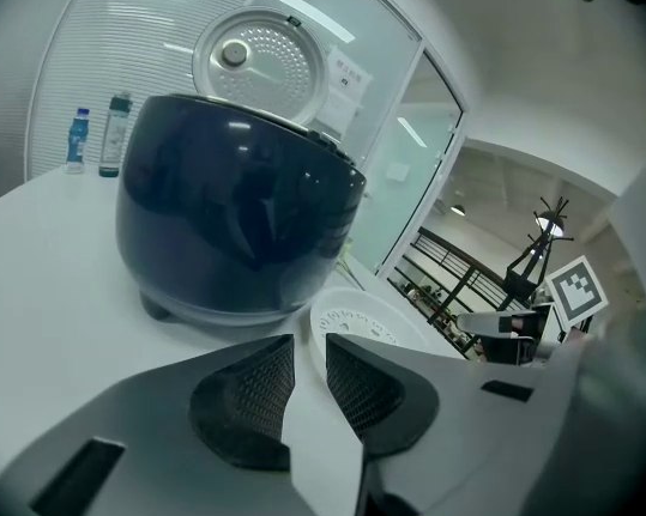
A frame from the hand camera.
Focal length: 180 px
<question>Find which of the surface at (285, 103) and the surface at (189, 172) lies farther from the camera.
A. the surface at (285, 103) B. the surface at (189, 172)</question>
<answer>A</answer>
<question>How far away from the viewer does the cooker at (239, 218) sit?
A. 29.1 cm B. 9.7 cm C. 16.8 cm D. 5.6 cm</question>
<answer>B</answer>
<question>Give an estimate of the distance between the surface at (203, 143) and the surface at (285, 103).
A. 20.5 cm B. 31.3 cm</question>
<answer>B</answer>
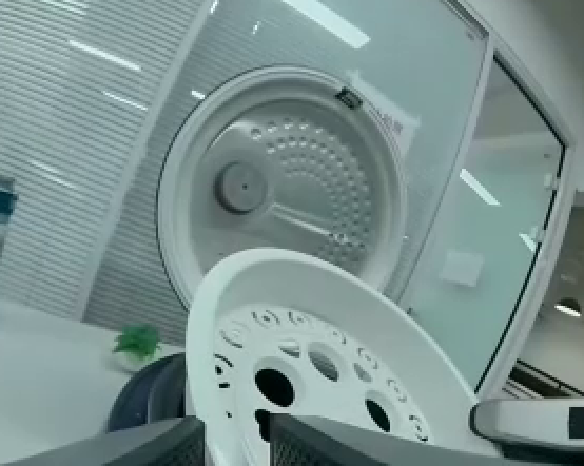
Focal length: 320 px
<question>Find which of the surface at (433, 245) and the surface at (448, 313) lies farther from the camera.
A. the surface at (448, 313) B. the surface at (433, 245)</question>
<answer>A</answer>
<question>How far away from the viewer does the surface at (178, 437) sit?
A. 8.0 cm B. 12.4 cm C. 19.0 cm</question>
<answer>A</answer>
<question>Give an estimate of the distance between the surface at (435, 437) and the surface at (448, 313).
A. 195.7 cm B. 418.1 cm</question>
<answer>A</answer>
